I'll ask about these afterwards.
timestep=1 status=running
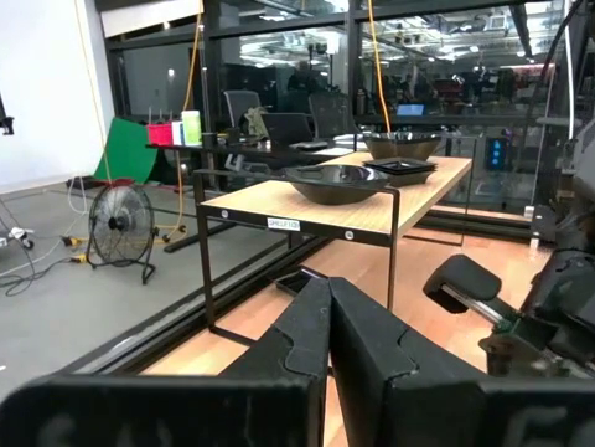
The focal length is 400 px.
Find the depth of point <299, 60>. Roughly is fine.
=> 3.9 m.
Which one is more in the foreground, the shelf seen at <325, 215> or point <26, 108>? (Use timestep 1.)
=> The shelf seen at <325, 215>.
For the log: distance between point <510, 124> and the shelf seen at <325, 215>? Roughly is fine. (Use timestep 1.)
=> 3.4 m.
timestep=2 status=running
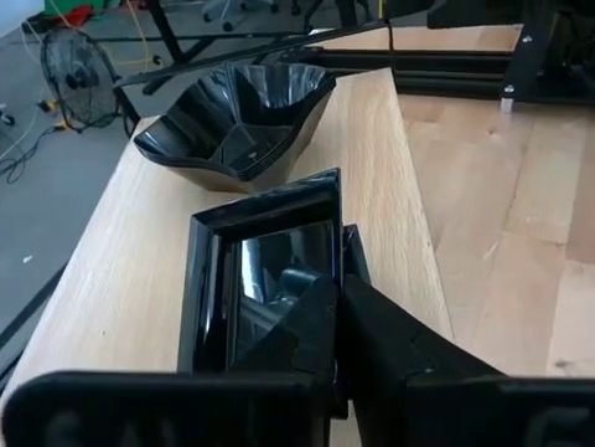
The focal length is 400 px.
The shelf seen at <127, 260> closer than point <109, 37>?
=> Yes.
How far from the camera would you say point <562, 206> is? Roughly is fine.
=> 0.3 m.
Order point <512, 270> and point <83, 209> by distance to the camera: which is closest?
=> Point <512, 270>.
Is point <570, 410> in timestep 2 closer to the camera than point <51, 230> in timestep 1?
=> Yes.
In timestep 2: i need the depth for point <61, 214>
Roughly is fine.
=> 2.1 m.
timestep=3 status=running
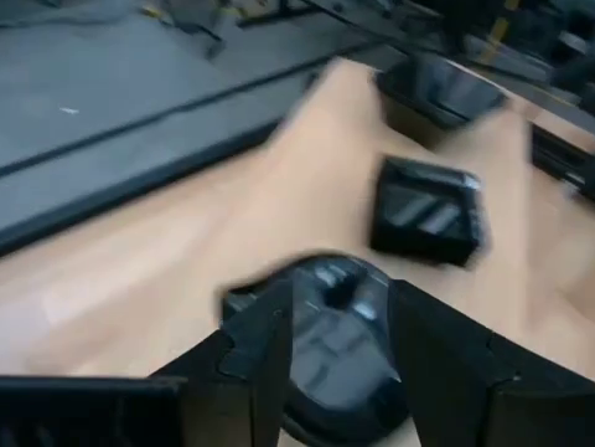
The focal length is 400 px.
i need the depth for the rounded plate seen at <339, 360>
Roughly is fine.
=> 0.2 m.
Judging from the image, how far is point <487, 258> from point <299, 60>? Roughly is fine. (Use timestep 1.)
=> 3.7 m.
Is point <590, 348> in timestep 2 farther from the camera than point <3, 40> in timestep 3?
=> No.
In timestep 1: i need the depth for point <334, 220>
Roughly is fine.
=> 0.3 m.
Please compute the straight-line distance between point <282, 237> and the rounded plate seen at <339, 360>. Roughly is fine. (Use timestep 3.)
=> 0.1 m.
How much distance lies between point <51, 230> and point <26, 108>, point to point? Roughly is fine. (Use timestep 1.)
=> 1.6 m.
